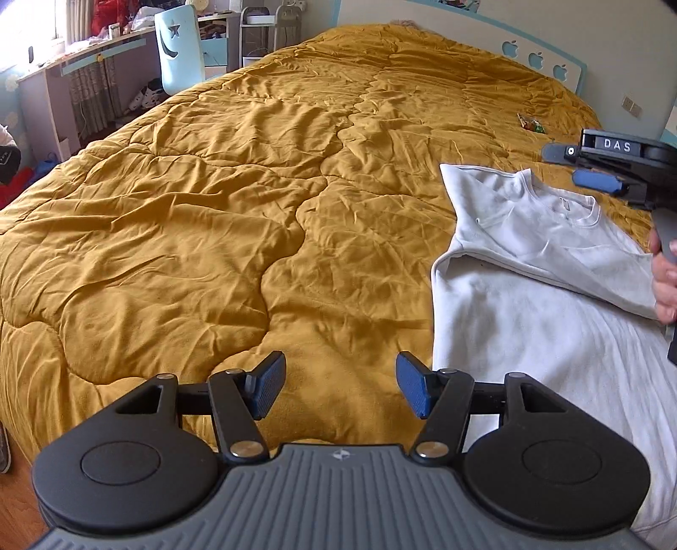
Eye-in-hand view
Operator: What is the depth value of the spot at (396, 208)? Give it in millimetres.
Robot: About 368 mm.
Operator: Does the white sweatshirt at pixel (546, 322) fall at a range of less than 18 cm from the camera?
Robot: No.
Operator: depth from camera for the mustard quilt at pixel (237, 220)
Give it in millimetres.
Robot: Depth: 302 mm.
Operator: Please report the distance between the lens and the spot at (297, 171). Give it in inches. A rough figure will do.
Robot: The depth is 16 in.
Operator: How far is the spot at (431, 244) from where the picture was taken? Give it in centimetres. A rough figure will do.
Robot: 34 cm, roughly.
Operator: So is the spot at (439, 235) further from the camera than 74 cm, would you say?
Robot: No.
